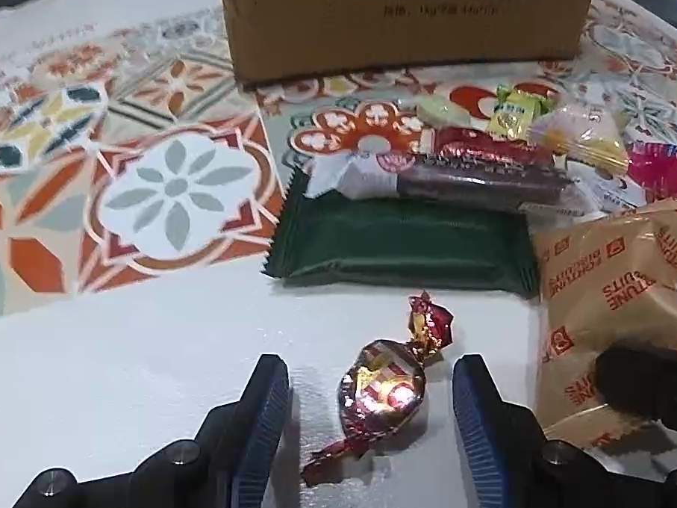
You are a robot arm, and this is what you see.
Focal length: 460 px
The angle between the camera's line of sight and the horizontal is 50 degrees.
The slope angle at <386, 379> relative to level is 12 degrees.
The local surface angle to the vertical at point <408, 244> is 81 degrees.
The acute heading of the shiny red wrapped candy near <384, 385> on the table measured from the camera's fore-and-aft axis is 40 degrees.
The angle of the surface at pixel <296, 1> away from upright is 1 degree.
